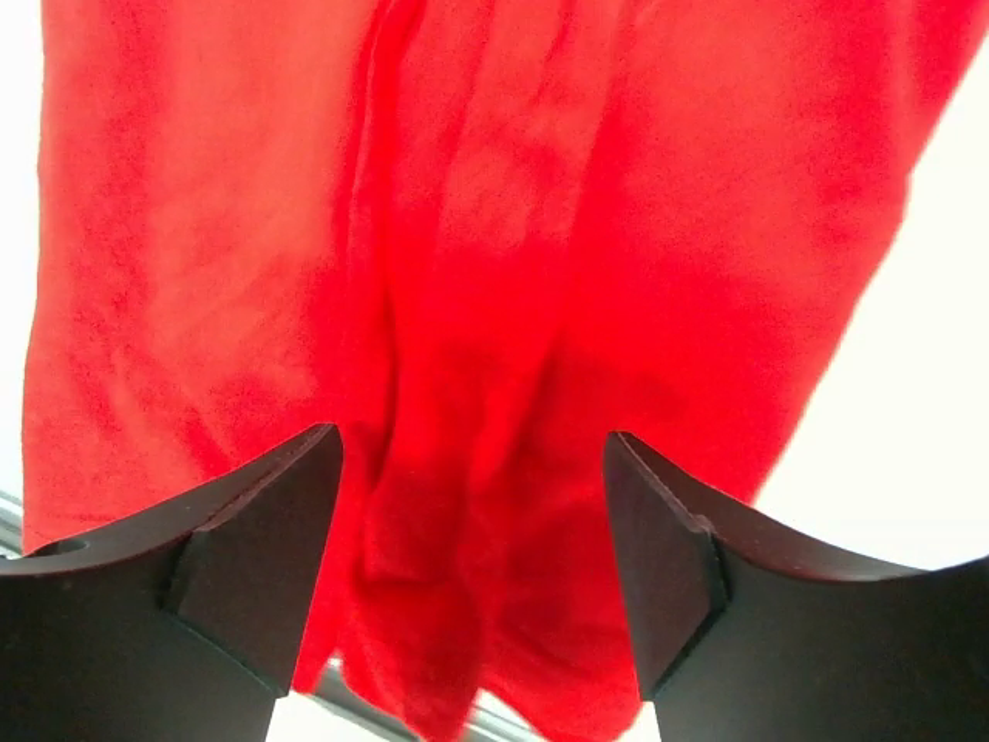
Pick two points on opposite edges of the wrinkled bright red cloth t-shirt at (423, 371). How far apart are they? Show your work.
Actual span ≈ 23.1 cm
Edges: (27, 371), (822, 371)
Span in the image = 822 − 27 = 795 px
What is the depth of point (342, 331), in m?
0.161
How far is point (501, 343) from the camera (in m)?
0.156
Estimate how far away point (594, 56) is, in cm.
13.5
